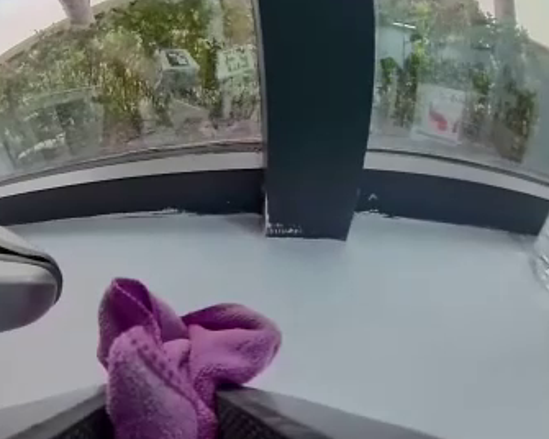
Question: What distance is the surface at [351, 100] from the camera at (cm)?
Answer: 17.9 cm

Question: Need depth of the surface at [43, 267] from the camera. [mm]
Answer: 65 mm

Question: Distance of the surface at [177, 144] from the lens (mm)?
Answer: 314 mm

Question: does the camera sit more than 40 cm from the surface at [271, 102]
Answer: no

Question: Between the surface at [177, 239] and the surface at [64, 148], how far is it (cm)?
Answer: 27.8 cm

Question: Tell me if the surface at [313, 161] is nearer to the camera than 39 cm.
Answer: yes

